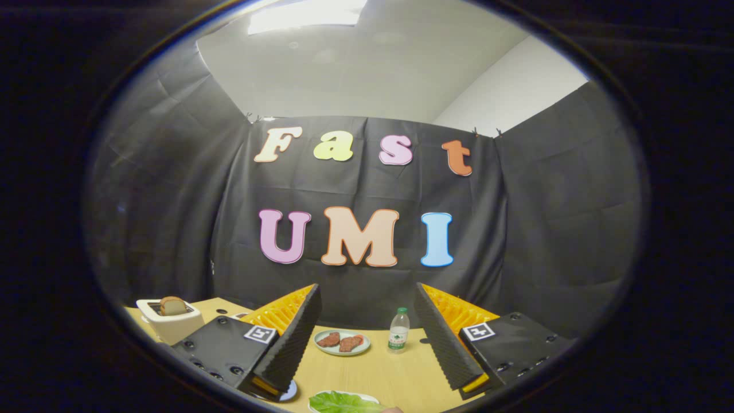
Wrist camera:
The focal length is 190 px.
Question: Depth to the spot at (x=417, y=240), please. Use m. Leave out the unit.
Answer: 0.864

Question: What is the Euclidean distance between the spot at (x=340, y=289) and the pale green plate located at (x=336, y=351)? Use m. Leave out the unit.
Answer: 0.372

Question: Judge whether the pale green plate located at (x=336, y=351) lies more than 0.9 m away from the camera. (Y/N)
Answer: N

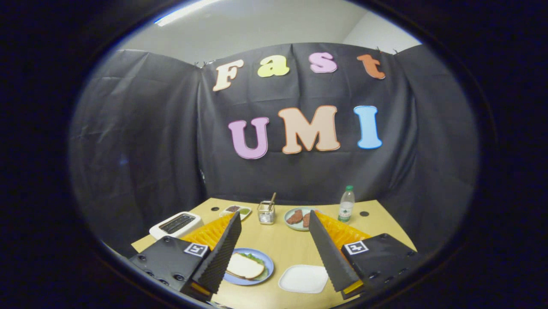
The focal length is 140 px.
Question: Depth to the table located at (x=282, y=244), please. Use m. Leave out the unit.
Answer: 0.459

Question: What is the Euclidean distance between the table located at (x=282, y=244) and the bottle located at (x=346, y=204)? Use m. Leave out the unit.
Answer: 0.320

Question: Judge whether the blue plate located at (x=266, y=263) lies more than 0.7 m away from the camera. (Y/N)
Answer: N

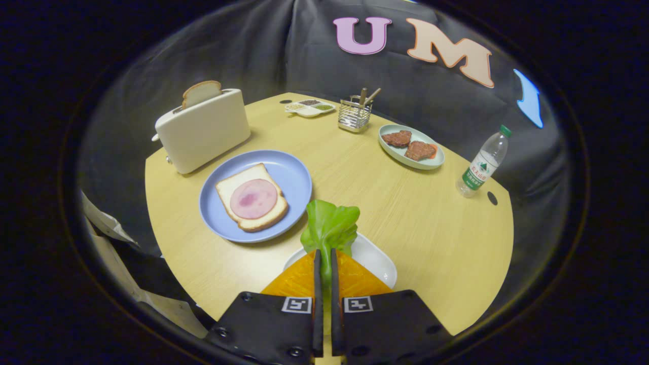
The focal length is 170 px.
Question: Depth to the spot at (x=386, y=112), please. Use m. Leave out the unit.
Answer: 0.638

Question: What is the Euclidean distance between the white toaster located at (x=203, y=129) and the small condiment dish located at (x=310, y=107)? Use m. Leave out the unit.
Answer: 0.397

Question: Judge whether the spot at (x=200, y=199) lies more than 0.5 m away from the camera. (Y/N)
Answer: N

